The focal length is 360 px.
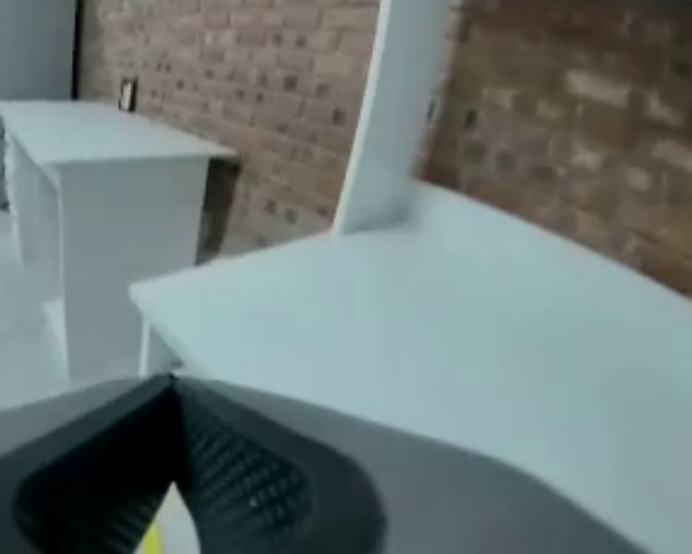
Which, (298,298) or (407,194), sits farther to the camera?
(407,194)

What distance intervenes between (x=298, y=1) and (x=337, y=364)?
3.074 feet

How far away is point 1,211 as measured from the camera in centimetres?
143.3

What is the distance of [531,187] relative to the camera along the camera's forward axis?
0.73m

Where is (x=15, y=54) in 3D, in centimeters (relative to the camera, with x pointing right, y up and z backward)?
(-165.7, 117.2, -113.6)

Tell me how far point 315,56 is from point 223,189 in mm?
539

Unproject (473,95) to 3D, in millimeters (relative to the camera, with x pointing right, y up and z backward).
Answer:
(278, 348, -724)

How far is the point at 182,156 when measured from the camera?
90.1 cm

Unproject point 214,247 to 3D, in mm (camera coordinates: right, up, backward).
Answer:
(-461, 96, -1249)

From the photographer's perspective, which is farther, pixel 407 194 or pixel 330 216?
pixel 330 216

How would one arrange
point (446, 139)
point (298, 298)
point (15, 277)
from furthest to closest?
point (15, 277) > point (446, 139) > point (298, 298)

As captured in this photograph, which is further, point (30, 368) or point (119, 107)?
point (119, 107)

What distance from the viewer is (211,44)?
1.01 metres

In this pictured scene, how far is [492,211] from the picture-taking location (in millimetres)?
726

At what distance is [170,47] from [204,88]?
0.29 metres

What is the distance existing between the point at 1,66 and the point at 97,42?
1.902 feet

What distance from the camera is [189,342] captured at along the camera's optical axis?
0.970ft

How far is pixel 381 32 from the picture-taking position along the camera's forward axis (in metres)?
0.47

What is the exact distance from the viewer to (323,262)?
0.52 meters

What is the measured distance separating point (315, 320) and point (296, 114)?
2.415ft

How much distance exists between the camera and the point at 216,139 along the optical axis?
1.11 m

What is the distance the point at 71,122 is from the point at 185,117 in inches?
17.11

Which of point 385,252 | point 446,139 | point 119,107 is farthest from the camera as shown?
point 119,107
